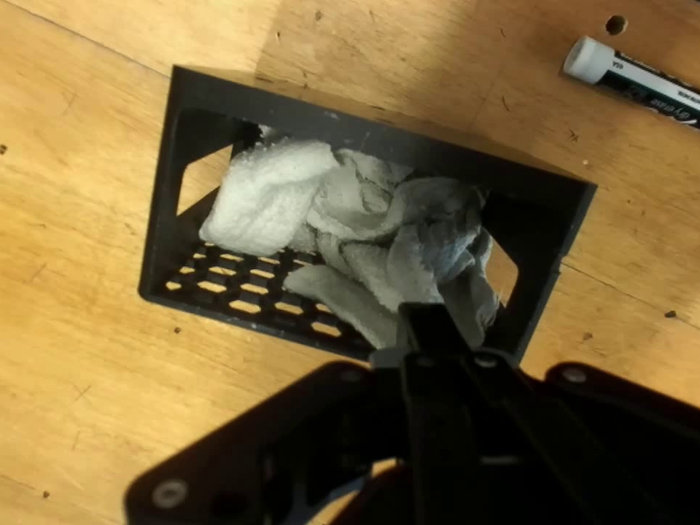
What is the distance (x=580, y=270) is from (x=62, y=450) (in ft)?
1.17

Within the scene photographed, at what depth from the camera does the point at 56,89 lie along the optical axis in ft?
0.94

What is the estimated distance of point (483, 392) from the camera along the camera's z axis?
110mm

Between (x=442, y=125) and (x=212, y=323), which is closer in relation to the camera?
(x=442, y=125)

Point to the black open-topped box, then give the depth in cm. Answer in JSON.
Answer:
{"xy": [383, 145], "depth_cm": 16.6}

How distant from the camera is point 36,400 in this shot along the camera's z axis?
13.69 inches

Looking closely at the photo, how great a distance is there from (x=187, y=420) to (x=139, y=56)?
8.87 inches

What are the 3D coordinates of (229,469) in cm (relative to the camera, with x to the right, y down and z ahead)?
(-1.9, 3.3, 8.5)

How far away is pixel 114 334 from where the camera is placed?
33.2cm

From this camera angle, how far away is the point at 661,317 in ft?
1.05

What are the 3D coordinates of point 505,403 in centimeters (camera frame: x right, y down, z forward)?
(2.9, 2.6, 10.1)

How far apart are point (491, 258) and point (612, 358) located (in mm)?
99

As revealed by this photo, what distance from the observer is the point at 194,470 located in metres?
0.09

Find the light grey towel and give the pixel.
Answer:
(362, 197)

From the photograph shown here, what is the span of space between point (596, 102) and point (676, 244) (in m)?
0.09

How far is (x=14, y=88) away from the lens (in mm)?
287

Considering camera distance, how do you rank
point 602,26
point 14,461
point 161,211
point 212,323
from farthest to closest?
point 14,461 > point 212,323 > point 602,26 > point 161,211

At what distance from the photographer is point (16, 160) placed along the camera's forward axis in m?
0.30

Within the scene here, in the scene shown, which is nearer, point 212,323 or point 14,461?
point 212,323
